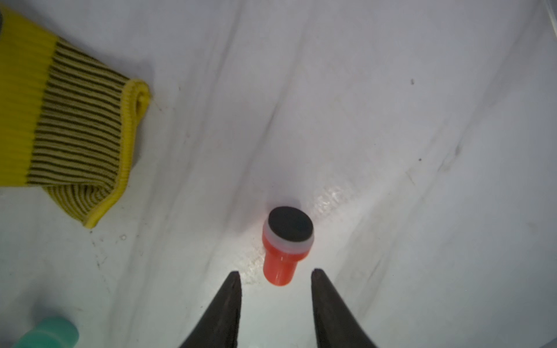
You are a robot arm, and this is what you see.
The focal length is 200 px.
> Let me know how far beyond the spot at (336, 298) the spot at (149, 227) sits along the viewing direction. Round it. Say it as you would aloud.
Four centimetres.
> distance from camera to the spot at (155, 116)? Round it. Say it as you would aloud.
Ten centimetres.
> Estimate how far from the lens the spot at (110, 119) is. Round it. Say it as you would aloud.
Nine centimetres.
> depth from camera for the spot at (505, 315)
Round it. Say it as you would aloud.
Fourteen centimetres.
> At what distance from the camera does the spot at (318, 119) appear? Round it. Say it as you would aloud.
Ten centimetres.
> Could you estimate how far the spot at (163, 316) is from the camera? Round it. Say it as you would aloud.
Thirteen centimetres.
